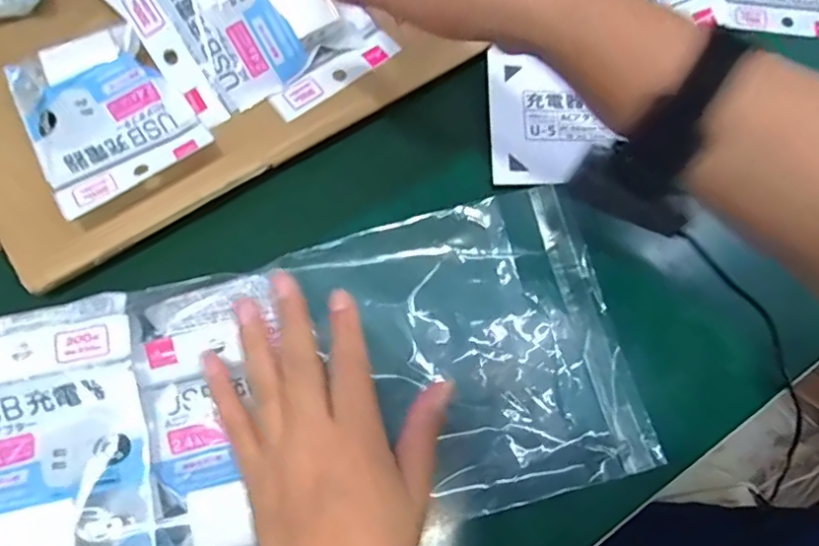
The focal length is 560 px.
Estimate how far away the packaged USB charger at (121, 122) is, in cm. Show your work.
Endpoints: (43, 173), (185, 98)
Real span ~ 10.5 cm
Span in the image = sqrt((185 - 43)**2 + (173 - 98)**2) = 161 px
Depth = focal length * real span / span in the image = 560 * 10.5 / 161 = 36.5 cm
